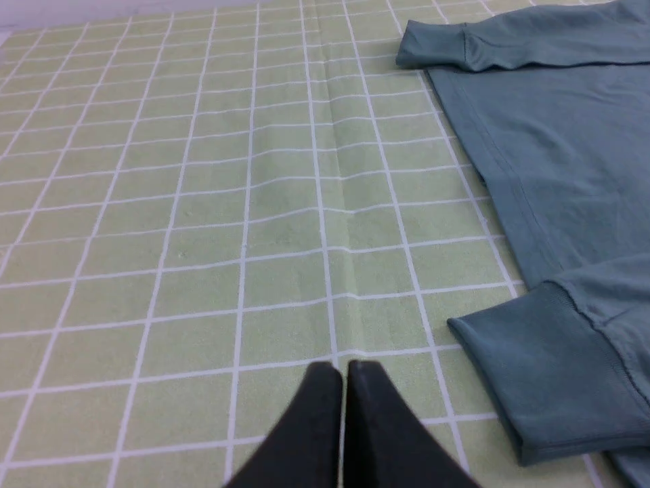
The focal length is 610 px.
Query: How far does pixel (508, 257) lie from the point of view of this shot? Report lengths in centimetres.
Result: 33.3 cm
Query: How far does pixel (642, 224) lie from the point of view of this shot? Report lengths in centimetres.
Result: 34.5 cm
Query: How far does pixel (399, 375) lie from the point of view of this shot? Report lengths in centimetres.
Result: 27.7 cm
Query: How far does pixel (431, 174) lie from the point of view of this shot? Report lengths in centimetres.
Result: 40.2 cm
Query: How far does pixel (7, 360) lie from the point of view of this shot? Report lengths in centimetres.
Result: 30.5 cm
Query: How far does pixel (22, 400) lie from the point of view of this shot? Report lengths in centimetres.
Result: 28.5 cm
